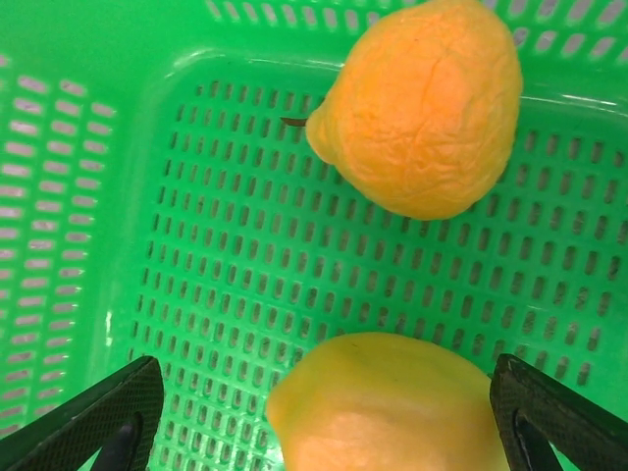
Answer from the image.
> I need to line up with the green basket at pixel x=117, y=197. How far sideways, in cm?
About 8.4cm left.
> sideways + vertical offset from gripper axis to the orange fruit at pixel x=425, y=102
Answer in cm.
It's 2.1cm right and 6.3cm up.
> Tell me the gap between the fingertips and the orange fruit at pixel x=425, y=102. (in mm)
Looks like 68mm.
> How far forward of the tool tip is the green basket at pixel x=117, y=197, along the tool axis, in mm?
About 75mm along the axis.
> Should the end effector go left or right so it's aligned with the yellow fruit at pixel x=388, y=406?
Right, that's it.
